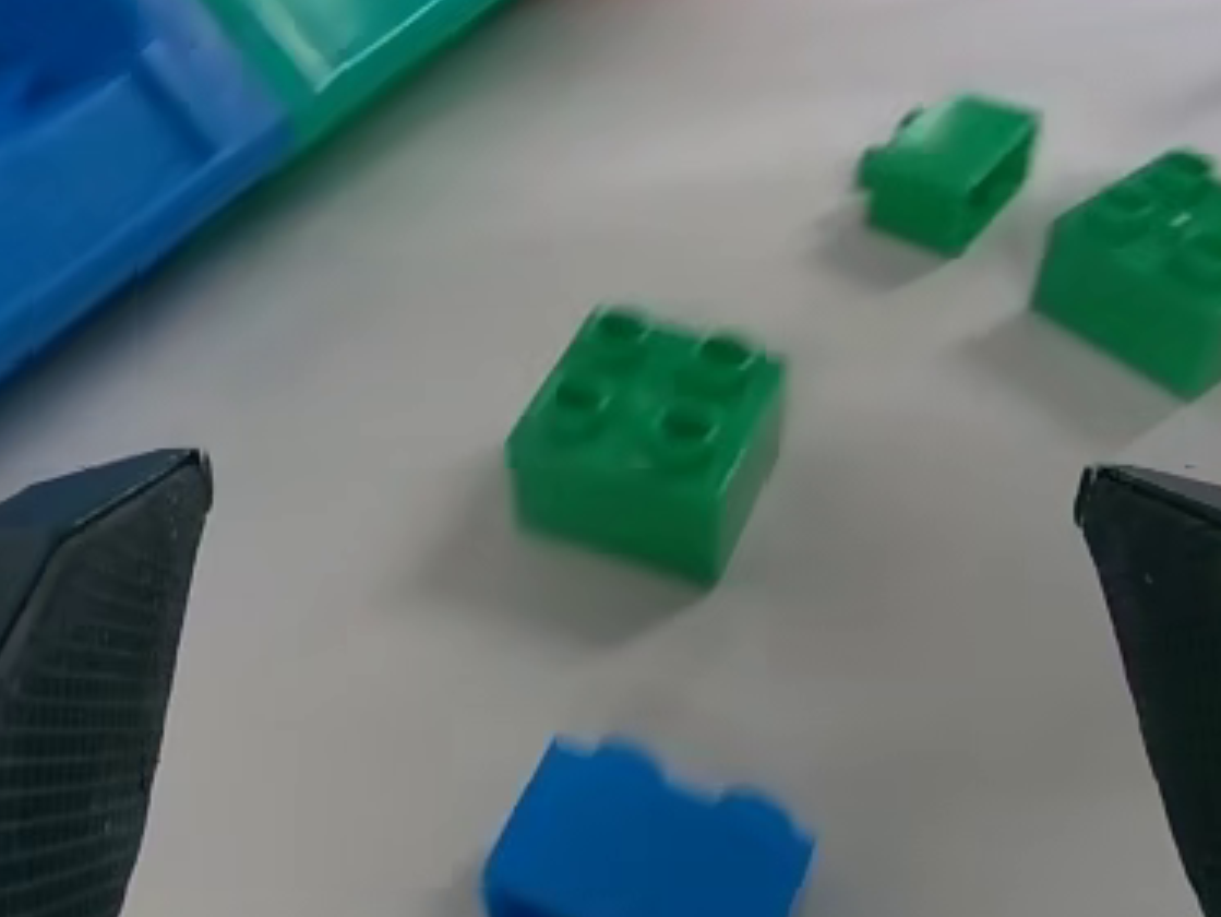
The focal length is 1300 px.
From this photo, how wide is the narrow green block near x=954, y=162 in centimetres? Roughly 3.2 cm
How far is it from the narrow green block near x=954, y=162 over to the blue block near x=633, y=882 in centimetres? Roughly 15.0 cm
